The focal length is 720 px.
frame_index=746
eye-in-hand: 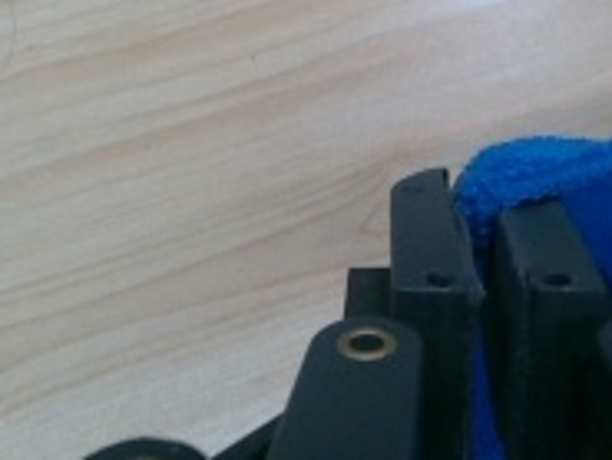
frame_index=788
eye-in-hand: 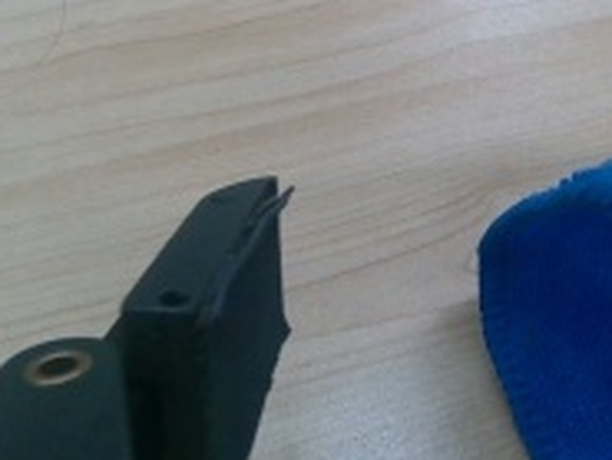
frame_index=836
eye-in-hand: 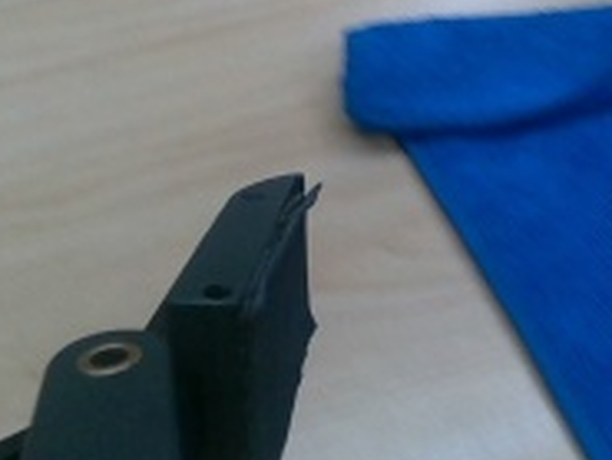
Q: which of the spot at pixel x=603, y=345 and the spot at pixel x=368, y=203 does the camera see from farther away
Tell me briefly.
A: The spot at pixel x=368, y=203 is the farther one.
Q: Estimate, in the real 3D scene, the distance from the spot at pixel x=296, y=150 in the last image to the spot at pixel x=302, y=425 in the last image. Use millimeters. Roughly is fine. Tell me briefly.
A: 84 millimetres
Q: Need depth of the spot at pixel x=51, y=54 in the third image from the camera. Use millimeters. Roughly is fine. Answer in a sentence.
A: The camera is 244 millimetres from the spot at pixel x=51, y=54 in the third image.
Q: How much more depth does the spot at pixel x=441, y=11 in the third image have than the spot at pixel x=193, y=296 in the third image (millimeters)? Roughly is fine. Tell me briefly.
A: It's 179 millimetres deeper.
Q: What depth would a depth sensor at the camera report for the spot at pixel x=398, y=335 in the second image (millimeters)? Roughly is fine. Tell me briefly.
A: It's roughly 155 millimetres from the lens.
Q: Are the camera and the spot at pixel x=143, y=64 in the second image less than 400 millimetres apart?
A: Yes
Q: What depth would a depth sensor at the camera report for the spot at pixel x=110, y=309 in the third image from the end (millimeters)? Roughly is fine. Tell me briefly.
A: 183 millimetres.
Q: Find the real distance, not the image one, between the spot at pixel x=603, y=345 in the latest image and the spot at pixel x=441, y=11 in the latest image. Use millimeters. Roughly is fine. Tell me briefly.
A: Looks like 135 millimetres.
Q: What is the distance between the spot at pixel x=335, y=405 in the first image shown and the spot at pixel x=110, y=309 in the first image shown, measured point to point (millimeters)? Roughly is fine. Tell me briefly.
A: They're about 129 millimetres apart.
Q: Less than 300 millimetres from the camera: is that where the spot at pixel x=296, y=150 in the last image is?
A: Yes
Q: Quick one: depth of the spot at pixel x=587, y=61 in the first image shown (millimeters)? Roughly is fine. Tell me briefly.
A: 213 millimetres, roughly.
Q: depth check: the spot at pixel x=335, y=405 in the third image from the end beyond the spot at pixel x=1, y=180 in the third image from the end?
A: No
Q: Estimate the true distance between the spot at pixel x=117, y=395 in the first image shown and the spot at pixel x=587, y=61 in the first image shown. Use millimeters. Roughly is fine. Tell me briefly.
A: About 164 millimetres apart.
